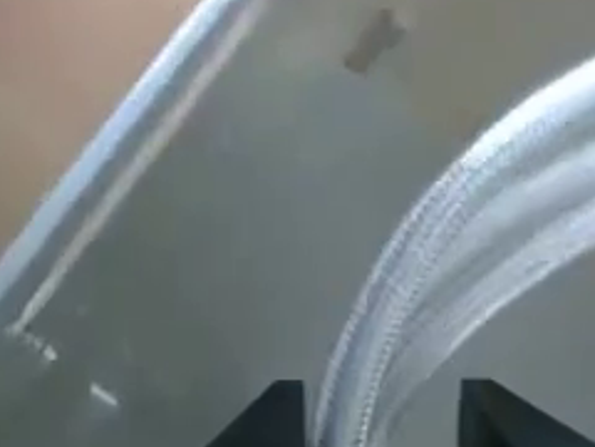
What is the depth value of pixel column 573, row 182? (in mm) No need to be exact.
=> 106 mm
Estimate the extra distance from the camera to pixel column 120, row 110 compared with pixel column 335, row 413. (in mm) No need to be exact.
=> 58 mm
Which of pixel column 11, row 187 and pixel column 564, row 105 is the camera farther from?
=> pixel column 11, row 187
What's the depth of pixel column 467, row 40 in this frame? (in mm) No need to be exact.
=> 188 mm
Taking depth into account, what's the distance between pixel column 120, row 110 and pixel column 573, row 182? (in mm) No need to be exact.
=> 84 mm
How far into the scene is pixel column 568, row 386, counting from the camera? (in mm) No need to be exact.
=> 176 mm
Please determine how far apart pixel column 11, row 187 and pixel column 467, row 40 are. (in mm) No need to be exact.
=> 106 mm
